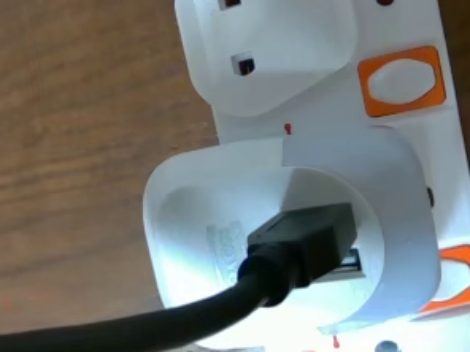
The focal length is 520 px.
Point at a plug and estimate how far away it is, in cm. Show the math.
Location: (265, 15)
Edge pixels: (182, 41), (351, 4)
Size in pixels = √((351 - 182)² + (41 - 4)²) = 173 px
True size ≈ 4.6 cm
Depth = focal length · true size / size in pixels = 520 · 4.6 / 173 = 13.8 cm
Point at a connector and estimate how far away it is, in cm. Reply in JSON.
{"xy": [300, 244], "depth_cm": 8.1}
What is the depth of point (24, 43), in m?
0.197
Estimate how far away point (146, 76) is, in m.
0.184
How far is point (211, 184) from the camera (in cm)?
11.9
